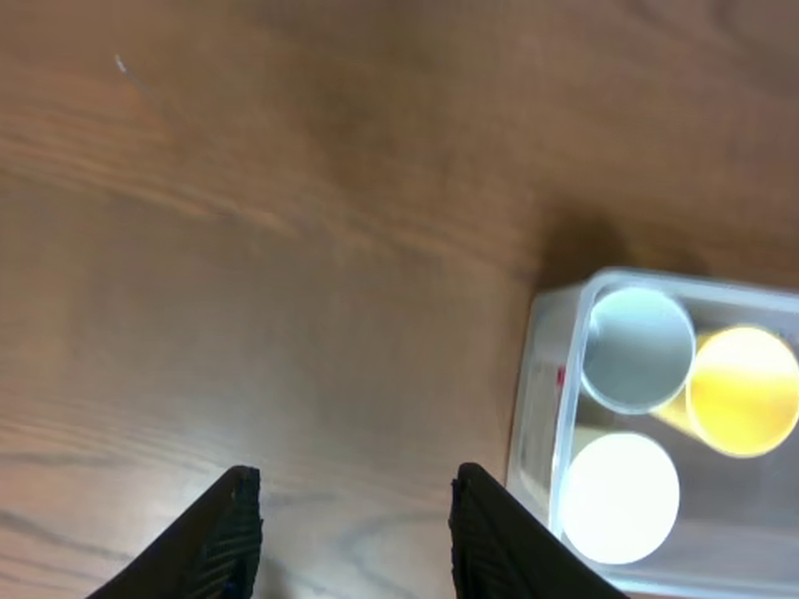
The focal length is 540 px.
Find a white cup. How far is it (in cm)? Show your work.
Pixel: (641, 330)
Opposite edges: (630, 412), (649, 289)
Size in pixels = sqrt((649 - 630)^2 + (412 - 289)^2) = 124 px
Physical size: about 7.6 cm
Distance from the camera = focal length * physical size / size in pixels = 540 * 7.6 / 124 = 33.1 cm
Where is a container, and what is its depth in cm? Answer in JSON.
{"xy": [769, 538], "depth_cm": 43.0}
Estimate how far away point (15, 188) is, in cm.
37.1
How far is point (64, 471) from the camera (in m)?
0.373
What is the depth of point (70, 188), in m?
0.375
